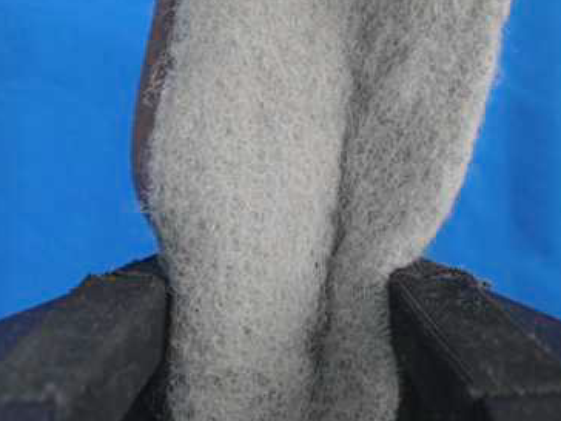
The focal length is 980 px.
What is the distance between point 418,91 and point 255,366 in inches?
1.58

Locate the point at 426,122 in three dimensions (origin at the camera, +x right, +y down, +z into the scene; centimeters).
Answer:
(1.8, -1.1, 12.1)

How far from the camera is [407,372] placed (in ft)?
0.436

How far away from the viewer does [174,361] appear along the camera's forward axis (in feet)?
0.412

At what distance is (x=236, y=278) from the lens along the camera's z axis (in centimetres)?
12.3

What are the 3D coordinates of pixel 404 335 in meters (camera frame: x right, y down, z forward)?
(0.017, 0.017, 0.132)

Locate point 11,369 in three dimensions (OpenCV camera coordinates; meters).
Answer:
(-0.028, 0.017, 0.101)

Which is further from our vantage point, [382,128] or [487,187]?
[487,187]

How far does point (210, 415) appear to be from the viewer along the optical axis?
126mm

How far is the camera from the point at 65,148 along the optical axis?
29.1 cm

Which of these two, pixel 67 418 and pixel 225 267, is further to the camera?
pixel 225 267

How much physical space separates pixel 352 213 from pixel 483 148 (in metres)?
0.185

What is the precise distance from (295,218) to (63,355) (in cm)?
3.4

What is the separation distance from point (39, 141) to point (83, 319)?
18.1 cm

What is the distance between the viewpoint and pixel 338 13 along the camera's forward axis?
0.122 metres

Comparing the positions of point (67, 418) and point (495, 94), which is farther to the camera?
point (495, 94)

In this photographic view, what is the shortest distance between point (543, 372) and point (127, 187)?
0.205 m

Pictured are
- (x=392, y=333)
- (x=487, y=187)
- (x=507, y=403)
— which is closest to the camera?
(x=507, y=403)

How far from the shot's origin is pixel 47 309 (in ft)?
0.405

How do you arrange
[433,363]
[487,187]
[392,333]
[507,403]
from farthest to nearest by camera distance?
1. [487,187]
2. [392,333]
3. [433,363]
4. [507,403]

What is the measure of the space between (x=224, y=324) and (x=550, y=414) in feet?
0.151

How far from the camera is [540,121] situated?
30.5 cm

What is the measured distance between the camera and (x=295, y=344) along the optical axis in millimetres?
127
